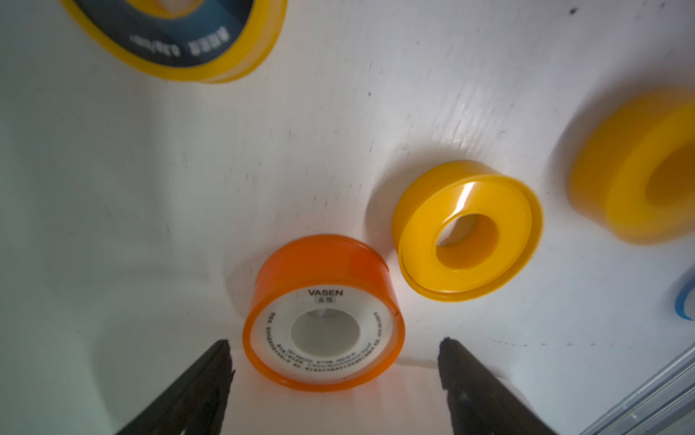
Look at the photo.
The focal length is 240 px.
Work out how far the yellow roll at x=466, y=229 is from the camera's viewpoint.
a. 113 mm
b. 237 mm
a
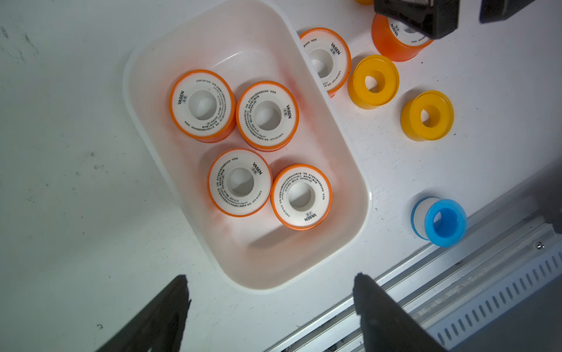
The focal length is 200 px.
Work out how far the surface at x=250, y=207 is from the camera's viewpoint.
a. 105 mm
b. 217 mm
b
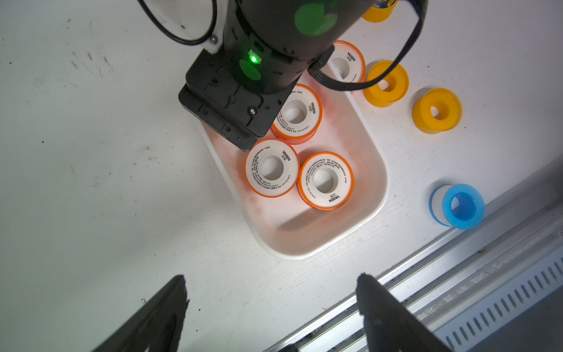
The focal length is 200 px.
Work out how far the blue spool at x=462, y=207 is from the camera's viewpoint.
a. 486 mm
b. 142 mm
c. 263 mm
c
